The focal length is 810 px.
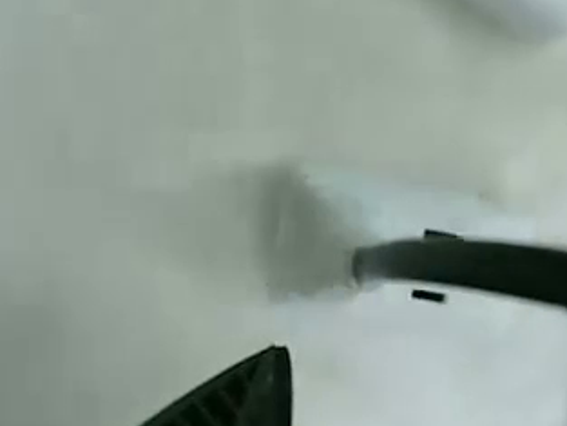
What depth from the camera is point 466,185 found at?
180 mm

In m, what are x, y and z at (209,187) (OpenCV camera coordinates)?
(-0.016, -0.005, 0.180)

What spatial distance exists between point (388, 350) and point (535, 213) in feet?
0.15

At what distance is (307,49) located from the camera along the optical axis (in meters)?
0.18

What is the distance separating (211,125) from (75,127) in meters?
0.03

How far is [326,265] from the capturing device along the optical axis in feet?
0.58

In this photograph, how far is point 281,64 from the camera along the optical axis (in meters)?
0.18

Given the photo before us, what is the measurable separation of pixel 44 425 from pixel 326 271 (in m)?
0.07

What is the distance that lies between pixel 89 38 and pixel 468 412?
11.6 cm

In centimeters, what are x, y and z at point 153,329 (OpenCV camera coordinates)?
(-2.8, 2.5, 18.0)

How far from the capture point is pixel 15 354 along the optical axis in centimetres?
18.0

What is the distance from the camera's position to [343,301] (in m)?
0.18

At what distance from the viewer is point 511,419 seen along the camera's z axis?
0.18 meters

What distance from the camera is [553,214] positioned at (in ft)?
0.59

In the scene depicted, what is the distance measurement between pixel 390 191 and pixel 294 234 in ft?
0.07

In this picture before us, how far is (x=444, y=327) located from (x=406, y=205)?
0.03 meters

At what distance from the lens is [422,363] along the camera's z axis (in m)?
0.18

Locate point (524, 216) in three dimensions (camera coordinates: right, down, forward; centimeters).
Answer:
(5.4, 0.1, 17.9)
